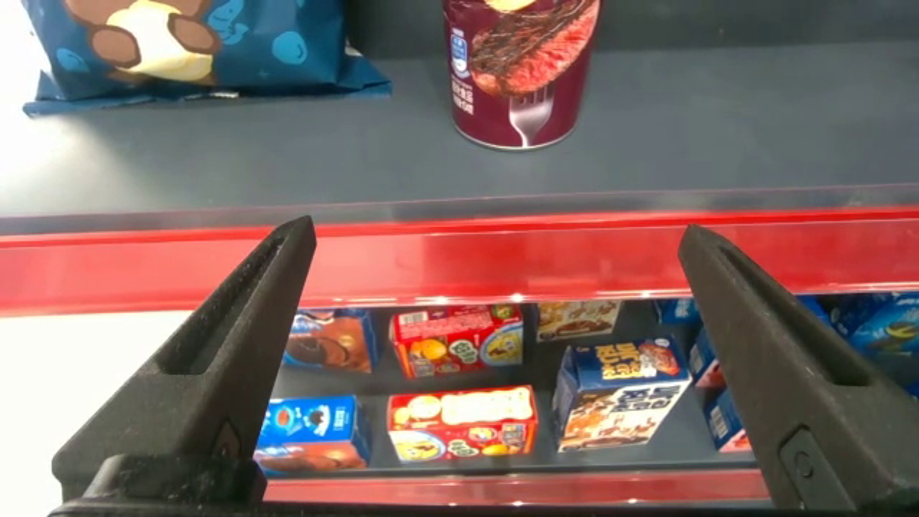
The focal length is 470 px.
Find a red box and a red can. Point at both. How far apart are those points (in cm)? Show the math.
Red box: pixel (477, 422), depth ≈ 45.0 cm
Red can: pixel (519, 40), depth ≈ 18.6 cm
Gap across the image ≈ 24.1 cm
Depth gap = 45.0 − 18.6 = 26.4 cm
Total distance = √(gap across the image² + depth gap²) = √(24.1² + 26.4²) = 35.7 cm
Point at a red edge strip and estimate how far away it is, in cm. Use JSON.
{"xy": [572, 256], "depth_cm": 20.6}
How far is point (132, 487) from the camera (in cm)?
6.1
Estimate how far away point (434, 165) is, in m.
0.218
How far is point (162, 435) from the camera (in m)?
0.067
